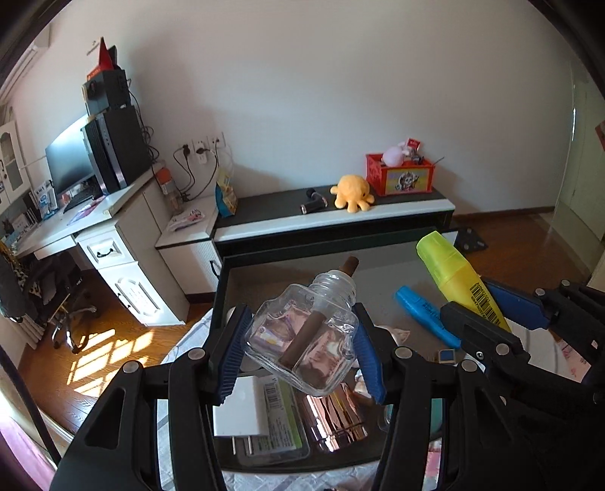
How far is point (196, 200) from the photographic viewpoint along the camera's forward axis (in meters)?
1.176

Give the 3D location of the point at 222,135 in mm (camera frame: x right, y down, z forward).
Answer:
(-375, -569, 1030)

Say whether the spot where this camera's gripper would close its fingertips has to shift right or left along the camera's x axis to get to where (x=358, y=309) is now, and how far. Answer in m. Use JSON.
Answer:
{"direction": "right", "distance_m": 0.031}

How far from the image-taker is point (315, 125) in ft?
3.440

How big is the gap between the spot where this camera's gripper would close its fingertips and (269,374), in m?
0.098

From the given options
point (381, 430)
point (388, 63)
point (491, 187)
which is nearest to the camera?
point (381, 430)

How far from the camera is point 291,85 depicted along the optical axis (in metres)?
0.913

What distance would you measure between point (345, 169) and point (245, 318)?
1.230 metres

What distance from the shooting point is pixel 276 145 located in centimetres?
109.6

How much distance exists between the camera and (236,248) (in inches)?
39.84

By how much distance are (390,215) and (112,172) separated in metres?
1.253

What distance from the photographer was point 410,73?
0.870m

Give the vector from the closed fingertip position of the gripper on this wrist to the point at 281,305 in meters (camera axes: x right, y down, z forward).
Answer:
(-0.008, -0.006, -0.014)

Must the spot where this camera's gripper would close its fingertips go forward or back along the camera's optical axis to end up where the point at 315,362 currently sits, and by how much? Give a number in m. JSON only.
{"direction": "back", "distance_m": 0.036}

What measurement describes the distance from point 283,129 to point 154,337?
4.255ft

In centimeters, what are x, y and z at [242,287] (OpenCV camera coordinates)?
(-7.1, 5.0, 29.1)

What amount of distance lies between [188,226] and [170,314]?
1.509 ft

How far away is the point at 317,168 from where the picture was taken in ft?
3.920

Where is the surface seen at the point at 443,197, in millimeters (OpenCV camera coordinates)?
(773, -274, 1040)

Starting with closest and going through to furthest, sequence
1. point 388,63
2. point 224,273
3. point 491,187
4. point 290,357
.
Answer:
point 290,357, point 224,273, point 388,63, point 491,187

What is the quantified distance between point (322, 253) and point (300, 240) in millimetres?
725

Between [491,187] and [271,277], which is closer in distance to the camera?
[271,277]

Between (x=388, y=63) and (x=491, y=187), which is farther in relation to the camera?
(x=491, y=187)

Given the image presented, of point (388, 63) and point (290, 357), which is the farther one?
point (388, 63)

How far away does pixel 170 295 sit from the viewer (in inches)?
40.20

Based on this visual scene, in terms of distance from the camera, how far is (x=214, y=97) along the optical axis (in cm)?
90.2

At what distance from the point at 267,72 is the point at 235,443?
1.226 metres
